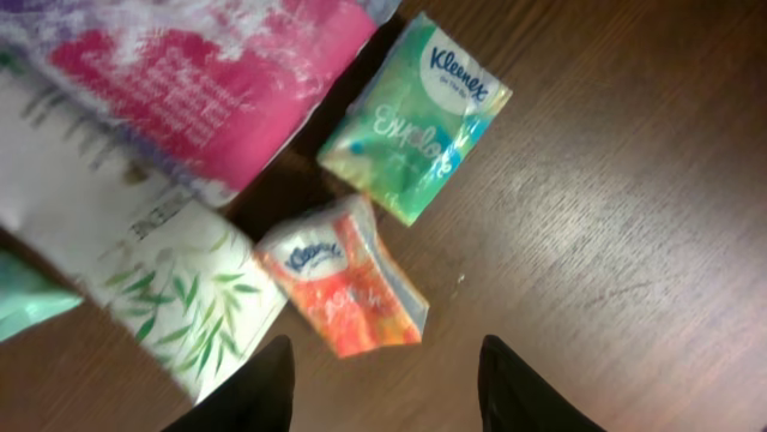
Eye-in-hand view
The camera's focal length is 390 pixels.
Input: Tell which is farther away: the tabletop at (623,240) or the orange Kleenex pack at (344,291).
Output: The tabletop
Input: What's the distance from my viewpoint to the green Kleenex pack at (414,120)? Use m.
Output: About 0.154m
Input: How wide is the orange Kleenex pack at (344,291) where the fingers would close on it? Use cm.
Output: About 5.1cm
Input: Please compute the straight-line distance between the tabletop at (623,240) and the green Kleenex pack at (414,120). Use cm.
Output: About 16.6cm
